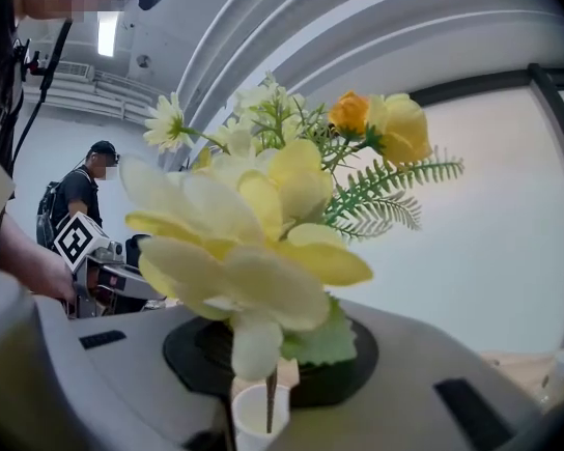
In camera coordinates, the surface at 356,85 has a depth of 519 mm.
Of the surface at 171,165 and the surface at 321,94, the one with the larger depth is the surface at 171,165.
The surface at 197,141 is farther from the camera than the surface at 199,115 by 351 mm.
The depth of the surface at 241,69 is 597 mm.
The estimated depth of the surface at 230,83 from the camera is 676 mm.
